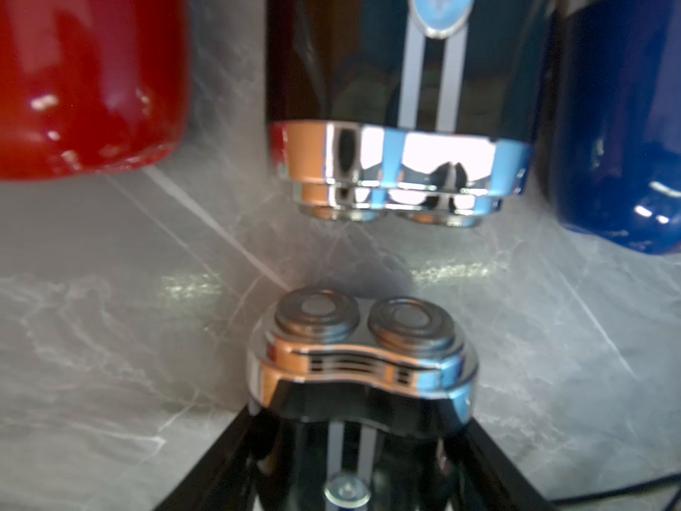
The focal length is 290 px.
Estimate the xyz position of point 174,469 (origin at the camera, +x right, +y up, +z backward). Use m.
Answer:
(-0.057, -0.070, -0.104)

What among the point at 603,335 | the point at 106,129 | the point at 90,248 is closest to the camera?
the point at 106,129

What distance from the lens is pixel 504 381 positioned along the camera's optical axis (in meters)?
0.108

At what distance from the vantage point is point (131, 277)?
0.084 metres

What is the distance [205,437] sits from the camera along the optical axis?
0.101 meters

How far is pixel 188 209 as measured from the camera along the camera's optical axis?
0.080 meters

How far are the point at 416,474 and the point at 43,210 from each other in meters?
0.109

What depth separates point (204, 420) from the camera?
0.099 m

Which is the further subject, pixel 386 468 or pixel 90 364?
pixel 90 364

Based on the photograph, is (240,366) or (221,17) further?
(240,366)

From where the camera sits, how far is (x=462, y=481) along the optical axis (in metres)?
0.079

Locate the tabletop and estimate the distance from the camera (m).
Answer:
(88, 331), 0.087 m

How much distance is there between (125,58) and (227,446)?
79mm

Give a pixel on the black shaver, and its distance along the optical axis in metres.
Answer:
(362, 354), 0.059 metres

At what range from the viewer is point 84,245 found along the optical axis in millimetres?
80

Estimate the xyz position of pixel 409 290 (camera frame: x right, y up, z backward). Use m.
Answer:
(0.023, -0.011, -0.093)

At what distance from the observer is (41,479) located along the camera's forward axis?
3.93 inches

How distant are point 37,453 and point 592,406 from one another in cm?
20.3

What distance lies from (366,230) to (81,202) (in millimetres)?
75
